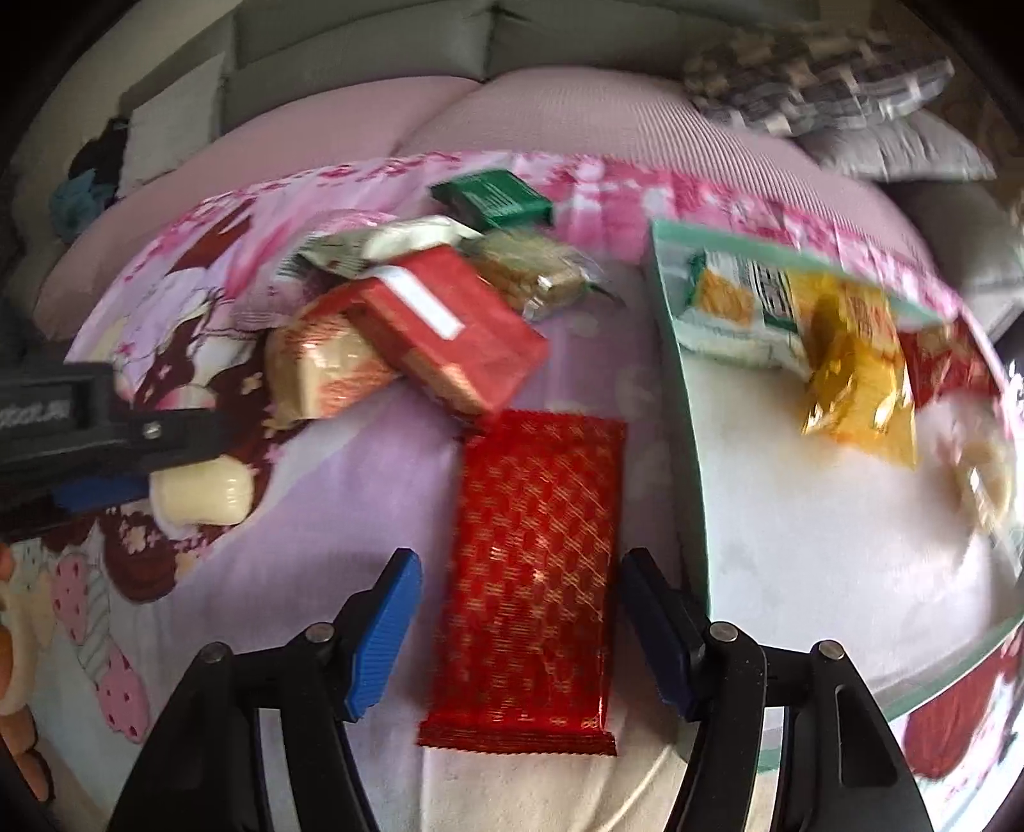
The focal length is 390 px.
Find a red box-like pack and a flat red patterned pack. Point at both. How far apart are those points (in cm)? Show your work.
Red box-like pack: pixel (455, 333), depth ≈ 12.6 cm
Flat red patterned pack: pixel (538, 512), depth ≈ 12.7 cm
Gap across the image ≈ 6.5 cm
Depth gap = 12.7 − 12.6 = 0.1 cm
Total distance = √(gap across the image² + depth gap²) = √(6.5² + 0.1²) = 6.5 cm
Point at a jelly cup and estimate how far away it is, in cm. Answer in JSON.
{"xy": [202, 493], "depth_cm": 11.6}
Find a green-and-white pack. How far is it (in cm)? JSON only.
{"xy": [736, 308], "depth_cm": 14.0}
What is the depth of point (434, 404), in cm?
15.5
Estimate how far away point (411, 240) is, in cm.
14.2
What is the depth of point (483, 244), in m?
0.16
